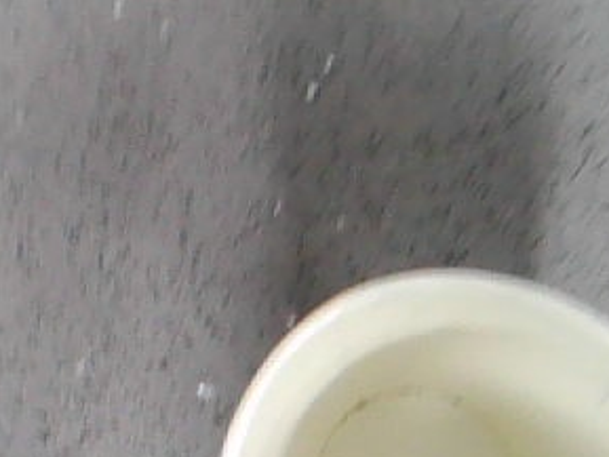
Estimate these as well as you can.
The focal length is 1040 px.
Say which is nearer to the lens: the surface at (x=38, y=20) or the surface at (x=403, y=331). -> Pretty sure it's the surface at (x=403, y=331).
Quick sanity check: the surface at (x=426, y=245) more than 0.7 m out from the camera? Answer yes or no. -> no
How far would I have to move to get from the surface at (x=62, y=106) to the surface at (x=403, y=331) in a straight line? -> It's about 0.164 m.
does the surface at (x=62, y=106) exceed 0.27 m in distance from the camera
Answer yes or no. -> yes
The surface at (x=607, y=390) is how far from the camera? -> Looks like 0.202 m.
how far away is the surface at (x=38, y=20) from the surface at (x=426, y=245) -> Roughly 0.149 m.
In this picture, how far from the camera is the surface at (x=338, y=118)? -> Looks like 0.331 m.
